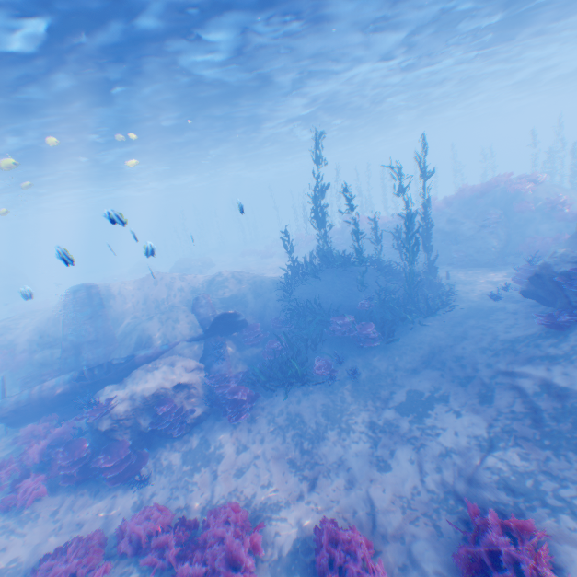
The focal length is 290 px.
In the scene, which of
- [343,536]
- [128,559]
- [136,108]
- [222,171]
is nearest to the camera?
[343,536]

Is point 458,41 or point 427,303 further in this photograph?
point 458,41

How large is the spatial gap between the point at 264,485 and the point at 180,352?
6.85 m

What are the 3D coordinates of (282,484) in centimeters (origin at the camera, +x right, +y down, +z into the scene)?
(-16, 581, 869)

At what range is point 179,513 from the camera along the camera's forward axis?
8.41 metres

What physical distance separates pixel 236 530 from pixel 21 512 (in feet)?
23.2

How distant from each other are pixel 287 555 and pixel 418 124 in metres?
53.7

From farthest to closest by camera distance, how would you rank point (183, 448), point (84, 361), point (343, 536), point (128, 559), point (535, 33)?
point (535, 33) → point (84, 361) → point (183, 448) → point (128, 559) → point (343, 536)

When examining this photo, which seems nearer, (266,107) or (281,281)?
(281,281)

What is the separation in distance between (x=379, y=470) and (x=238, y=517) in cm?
384

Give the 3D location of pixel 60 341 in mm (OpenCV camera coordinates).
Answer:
(-14001, 3293, 18177)

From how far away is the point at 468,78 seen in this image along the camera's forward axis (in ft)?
83.9

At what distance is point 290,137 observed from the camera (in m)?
34.3

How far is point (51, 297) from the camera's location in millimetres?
40577

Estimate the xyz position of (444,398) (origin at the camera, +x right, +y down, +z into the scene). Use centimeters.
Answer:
(472, 333, 886)

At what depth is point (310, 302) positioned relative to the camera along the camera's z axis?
14464mm

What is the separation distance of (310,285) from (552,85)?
46.1 meters

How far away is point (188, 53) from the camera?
40.9ft

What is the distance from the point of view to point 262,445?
10266 mm

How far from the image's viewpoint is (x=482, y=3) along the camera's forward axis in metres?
13.4

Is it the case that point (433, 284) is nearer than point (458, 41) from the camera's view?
Yes

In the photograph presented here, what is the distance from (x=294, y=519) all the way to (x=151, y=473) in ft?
18.1

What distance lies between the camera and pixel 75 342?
49.5ft
